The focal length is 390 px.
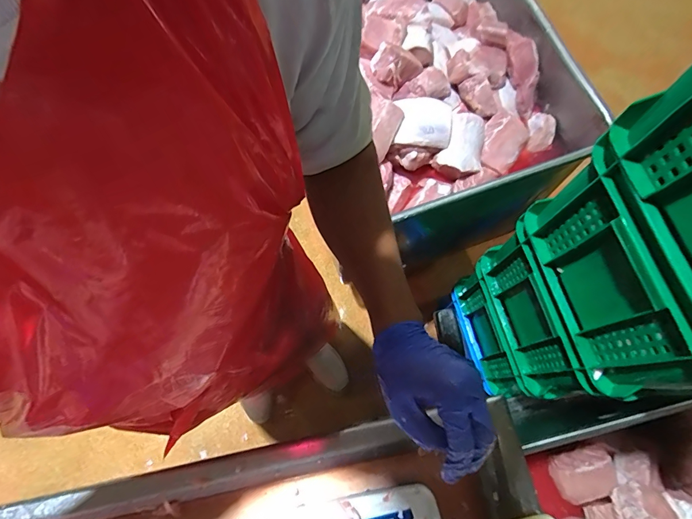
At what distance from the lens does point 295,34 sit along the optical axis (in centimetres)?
21.5

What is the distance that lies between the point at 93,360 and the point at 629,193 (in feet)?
1.885

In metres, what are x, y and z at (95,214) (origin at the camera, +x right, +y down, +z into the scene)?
(-0.107, -0.019, 0.168)

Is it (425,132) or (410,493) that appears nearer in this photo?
(410,493)

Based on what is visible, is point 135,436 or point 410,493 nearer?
point 410,493

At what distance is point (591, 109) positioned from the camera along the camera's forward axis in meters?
0.938

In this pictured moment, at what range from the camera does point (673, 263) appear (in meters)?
0.447

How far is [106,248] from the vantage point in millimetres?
181

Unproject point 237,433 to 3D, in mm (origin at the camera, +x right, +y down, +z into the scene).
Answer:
(-365, 585, 1324)

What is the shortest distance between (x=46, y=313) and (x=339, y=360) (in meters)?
1.251

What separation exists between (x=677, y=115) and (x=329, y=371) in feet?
3.826

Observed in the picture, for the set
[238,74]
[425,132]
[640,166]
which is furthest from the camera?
[425,132]

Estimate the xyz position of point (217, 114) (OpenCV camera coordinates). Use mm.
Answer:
(-55, -62, 169)

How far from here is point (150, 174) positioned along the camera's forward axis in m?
0.169

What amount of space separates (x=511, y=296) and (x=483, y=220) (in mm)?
387

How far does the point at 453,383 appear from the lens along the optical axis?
1.070 feet

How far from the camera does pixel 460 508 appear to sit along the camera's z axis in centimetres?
51.9

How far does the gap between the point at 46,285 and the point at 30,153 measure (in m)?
0.064

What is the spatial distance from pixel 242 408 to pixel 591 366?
3.547 feet

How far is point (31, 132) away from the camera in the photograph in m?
0.141

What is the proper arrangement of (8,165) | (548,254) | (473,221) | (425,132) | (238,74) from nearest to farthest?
(8,165) < (238,74) < (548,254) < (425,132) < (473,221)

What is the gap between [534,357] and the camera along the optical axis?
2.872ft

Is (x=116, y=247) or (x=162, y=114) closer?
(x=162, y=114)
